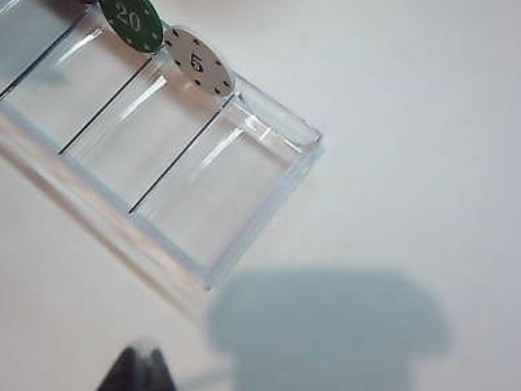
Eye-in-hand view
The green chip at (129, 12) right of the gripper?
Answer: No.
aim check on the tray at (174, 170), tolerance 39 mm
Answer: No.
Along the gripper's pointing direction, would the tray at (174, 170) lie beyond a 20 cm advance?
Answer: No.
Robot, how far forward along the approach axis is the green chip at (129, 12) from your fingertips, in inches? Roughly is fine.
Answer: 8 in.
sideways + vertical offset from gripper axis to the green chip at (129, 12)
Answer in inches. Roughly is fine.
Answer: 1 in left / 1 in down.
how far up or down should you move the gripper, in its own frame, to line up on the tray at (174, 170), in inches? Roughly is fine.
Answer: 3 in down.
